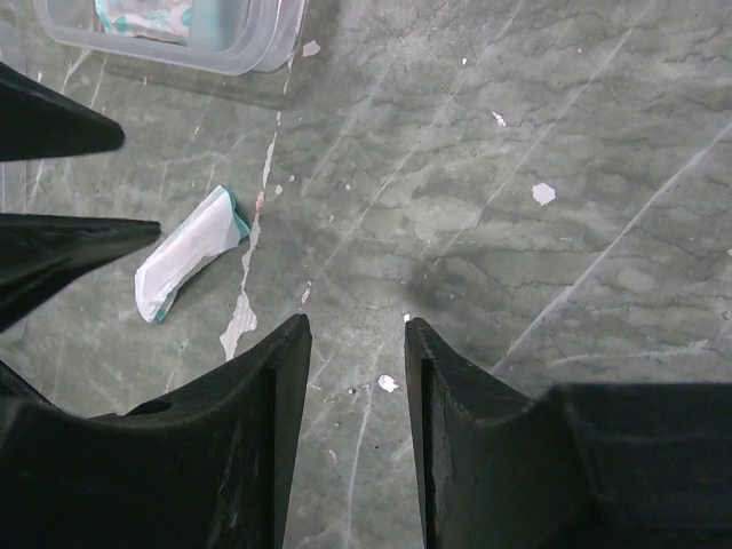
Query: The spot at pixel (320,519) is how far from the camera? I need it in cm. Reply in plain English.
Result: Along the camera's viewing axis, the spot at pixel (320,519) is 20.8 centimetres out.
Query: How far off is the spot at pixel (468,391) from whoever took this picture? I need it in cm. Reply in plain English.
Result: The spot at pixel (468,391) sits 8.2 centimetres from the camera.
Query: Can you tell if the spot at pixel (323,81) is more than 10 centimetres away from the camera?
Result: Yes
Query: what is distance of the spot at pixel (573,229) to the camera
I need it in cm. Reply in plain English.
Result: The distance between the lens and the spot at pixel (573,229) is 14.7 centimetres.
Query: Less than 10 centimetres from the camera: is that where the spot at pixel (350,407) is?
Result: No
